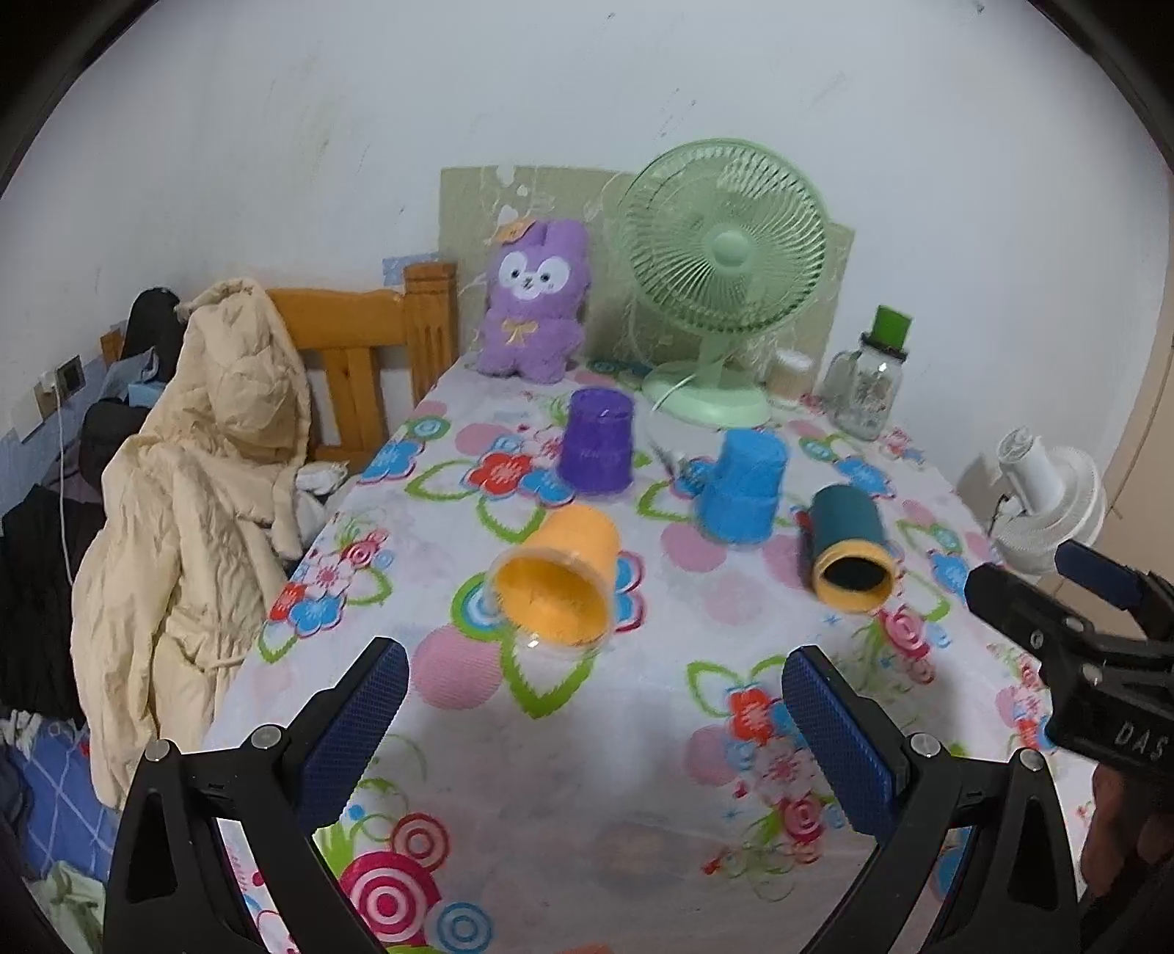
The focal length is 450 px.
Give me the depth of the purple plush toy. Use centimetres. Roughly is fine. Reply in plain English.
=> It's 51 cm away.
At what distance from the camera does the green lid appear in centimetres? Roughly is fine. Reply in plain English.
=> Estimated at 45 cm.
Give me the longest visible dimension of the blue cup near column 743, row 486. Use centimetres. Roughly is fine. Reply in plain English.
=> 9 cm, roughly.
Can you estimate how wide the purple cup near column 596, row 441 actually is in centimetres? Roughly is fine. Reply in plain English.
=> My estimate is 6 cm.
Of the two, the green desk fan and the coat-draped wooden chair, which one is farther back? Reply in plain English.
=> The coat-draped wooden chair is the more distant one.
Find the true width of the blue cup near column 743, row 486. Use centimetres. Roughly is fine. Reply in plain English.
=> The blue cup near column 743, row 486: about 6 cm.
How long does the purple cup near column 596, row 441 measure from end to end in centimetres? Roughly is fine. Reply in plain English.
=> Looks like 9 cm.
